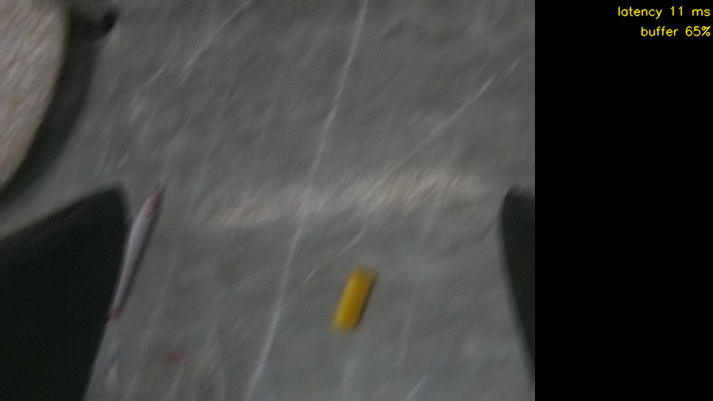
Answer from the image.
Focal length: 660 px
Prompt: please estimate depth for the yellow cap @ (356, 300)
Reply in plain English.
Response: Around 0.350 m.

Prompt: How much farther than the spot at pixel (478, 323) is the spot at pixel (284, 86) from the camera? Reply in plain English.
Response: I'd say 0.067 m.

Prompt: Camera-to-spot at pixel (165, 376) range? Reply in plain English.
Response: It's 0.418 m away.

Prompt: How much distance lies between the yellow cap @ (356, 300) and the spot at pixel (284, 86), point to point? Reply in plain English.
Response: 0.133 m

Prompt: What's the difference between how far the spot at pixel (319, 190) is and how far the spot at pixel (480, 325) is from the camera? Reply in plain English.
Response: Just about 0.050 m.

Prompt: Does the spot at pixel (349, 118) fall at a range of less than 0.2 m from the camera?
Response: nope

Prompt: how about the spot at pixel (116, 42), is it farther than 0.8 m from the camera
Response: nope

